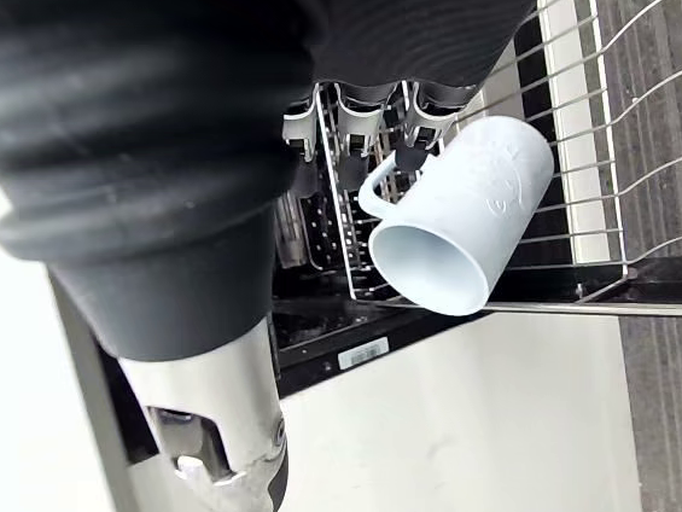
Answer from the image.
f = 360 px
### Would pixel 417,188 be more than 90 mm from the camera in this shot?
Yes.

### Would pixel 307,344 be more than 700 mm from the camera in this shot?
No.

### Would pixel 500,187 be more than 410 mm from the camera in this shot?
No.

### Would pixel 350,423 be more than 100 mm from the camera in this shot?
Yes.

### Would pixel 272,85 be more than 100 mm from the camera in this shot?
No.

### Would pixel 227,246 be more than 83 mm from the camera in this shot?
No.

